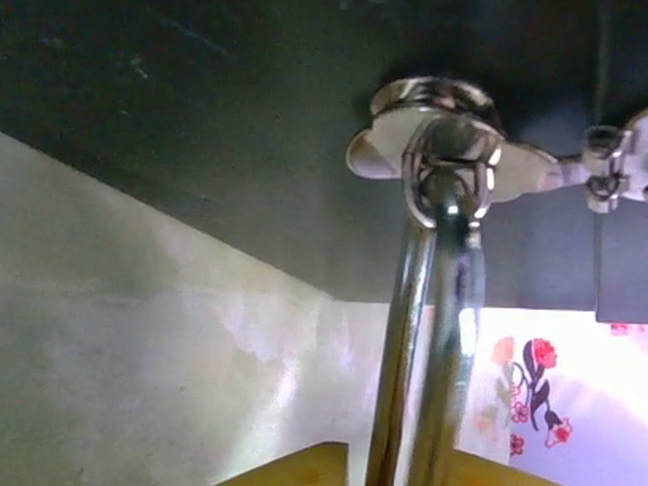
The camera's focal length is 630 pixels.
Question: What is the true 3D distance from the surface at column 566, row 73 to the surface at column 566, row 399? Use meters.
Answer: 0.592 metres

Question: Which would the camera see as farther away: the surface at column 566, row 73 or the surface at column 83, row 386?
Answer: the surface at column 83, row 386

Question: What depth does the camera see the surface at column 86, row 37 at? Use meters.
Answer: 0.066 metres

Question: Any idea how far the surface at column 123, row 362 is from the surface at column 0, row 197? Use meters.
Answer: 0.033 metres

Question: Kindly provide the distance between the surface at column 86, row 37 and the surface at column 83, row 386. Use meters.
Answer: 0.052 metres

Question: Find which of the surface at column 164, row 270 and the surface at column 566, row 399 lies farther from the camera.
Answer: the surface at column 566, row 399

